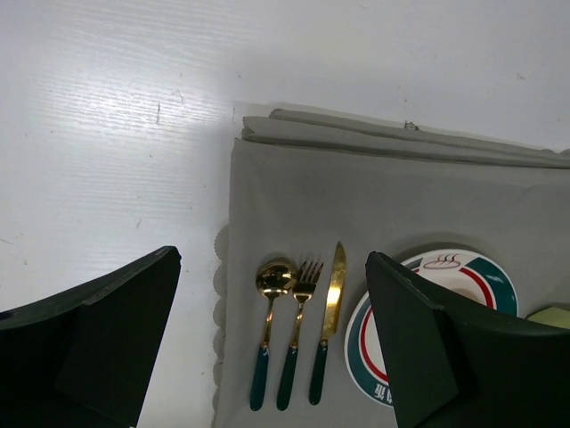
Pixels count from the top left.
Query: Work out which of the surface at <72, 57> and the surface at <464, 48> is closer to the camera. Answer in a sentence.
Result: Depth-wise, of the surface at <72, 57> and the surface at <464, 48>, the nearer is the surface at <72, 57>.
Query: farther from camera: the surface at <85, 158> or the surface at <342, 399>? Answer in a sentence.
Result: Of the two, the surface at <85, 158> and the surface at <342, 399>, the farther is the surface at <342, 399>.
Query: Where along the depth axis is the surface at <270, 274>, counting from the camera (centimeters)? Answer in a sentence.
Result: The surface at <270, 274> lies at roughly 33.2 cm from the camera.
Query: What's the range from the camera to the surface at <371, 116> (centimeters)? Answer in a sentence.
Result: The distance between the lens and the surface at <371, 116> is 32.0 cm.
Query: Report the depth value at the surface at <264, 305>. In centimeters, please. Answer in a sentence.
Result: From the viewpoint of this photo, the surface at <264, 305> is 35.4 cm away.
